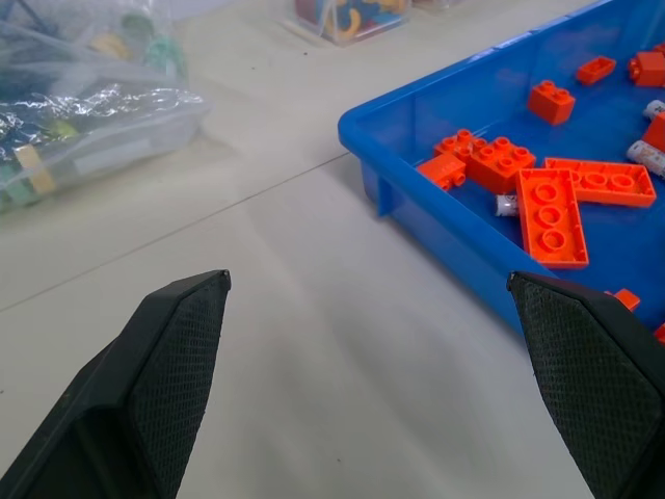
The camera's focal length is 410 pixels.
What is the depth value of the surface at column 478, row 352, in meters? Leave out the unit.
0.194

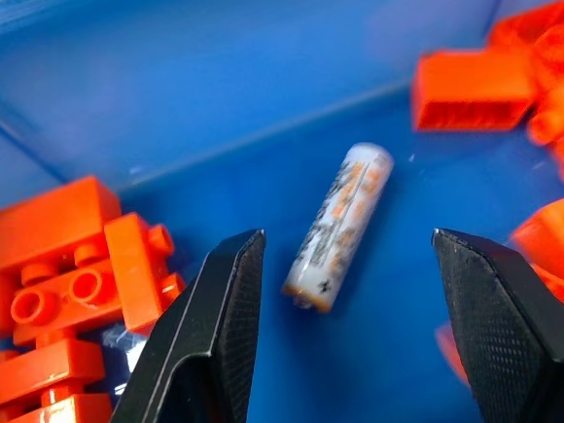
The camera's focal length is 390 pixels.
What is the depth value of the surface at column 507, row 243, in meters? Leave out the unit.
0.116

